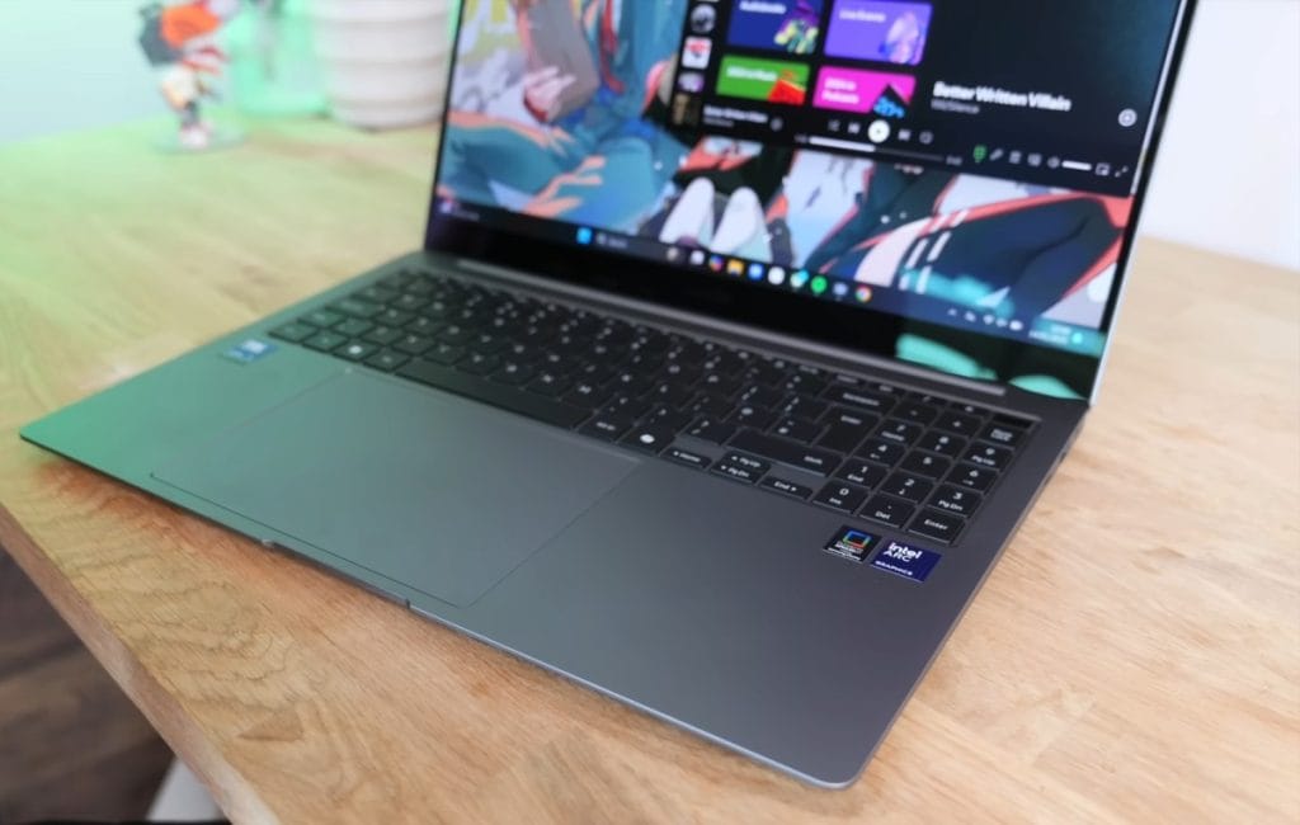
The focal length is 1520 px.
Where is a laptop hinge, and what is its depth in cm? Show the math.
Location: (735, 328)
Edge pixels: (457, 262), (1004, 394)
Span in pixels = √((1004 - 457)² + (394 - 262)²) = 563 px
Physical span ≈ 24.5 cm
Distance = focal length · physical span / span in pixels = 1520 · 24.5 / 563 = 66.1 cm
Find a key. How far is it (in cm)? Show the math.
Location: (494, 394)
Edge pixels: (403, 367), (582, 422)
Span in pixels = √((582 - 403)² + (422 - 367)²) = 187 px
Physical span ≈ 7.5 cm
Distance = focal length · physical span / span in pixels = 1520 · 7.5 / 187 = 61.0 cm
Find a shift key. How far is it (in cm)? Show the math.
Location: (787, 452)
Edge pixels: (734, 438), (838, 465)
Span in pixels = √((838 - 734)² + (465 - 438)²) = 107 px
Physical span ≈ 4.0 cm
Distance = focal length · physical span / span in pixels = 1520 · 4.0 / 107 = 56.8 cm
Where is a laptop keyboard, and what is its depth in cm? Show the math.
Location: (682, 396)
Edge pixels: (276, 329), (998, 475)
Span in pixels = √((998 - 276)² + (475 - 329)²) = 737 px
Physical span ≈ 29.3 cm
Distance = focal length · physical span / span in pixels = 1520 · 29.3 / 737 = 60.4 cm
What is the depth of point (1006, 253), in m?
0.614
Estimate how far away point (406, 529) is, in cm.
53.1
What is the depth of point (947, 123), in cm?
62.2
